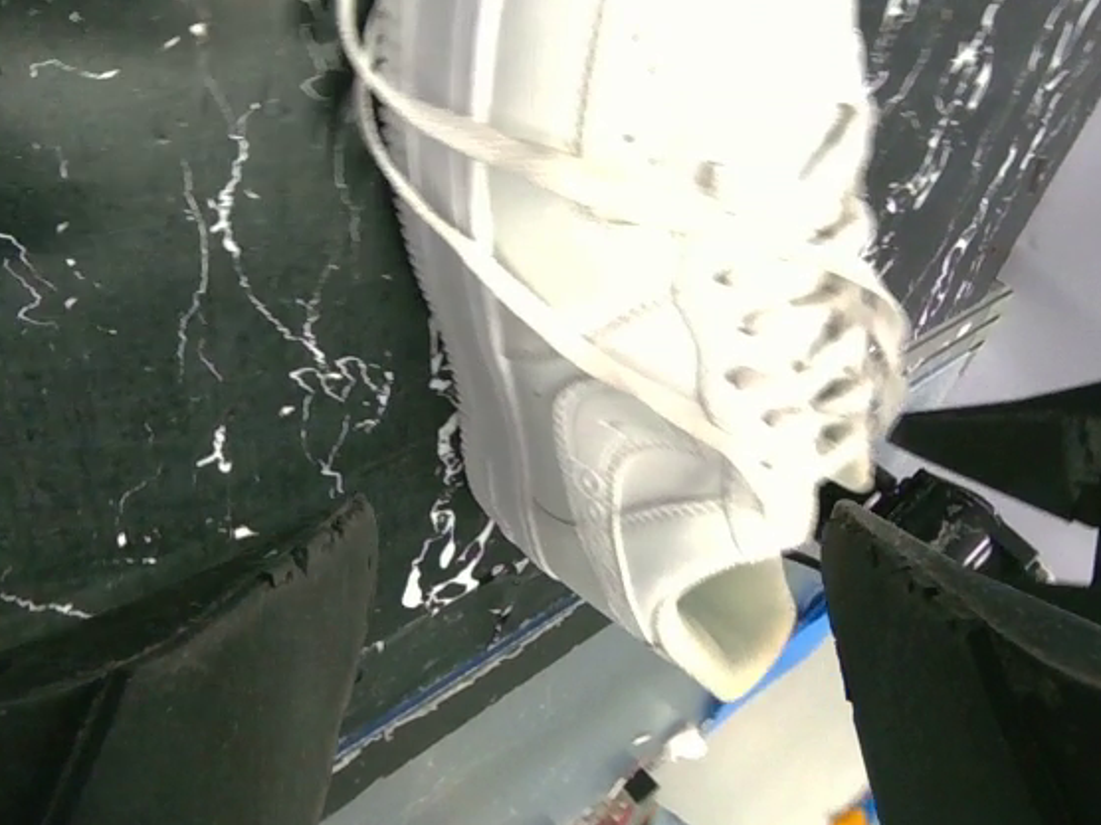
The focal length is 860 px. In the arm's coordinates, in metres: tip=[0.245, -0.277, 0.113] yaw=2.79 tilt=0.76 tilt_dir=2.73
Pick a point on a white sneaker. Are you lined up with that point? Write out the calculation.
White sneaker: pixel (608, 56)
Where the gripper would land if lowered vertically: (296, 220)
Offset right in the picture ≈ 0.050 m
Offset up in the picture ≈ 0.042 m
Picture right, in the arm's axes = (cos(yaw), sin(yaw)) = (cos(2.79), sin(2.79)) = (-0.939, 0.344)
Picture up, in the arm's axes = (-sin(yaw), cos(yaw)) = (-0.344, -0.939)
Move = offset right * picture right + offset up * picture up = 0.050 * (-0.939, 0.344) + 0.042 * (-0.344, -0.939) = (-0.061, -0.022) m
Goal = tip + move = (0.245, -0.277) + (-0.061, -0.022) = (0.184, -0.299) m
Distance to move = sqrt((-0.061)^2 + (-0.022)^2) = 0.065 m
Lined up (within 0.02 m)? 0.065 >= 0.02, so no
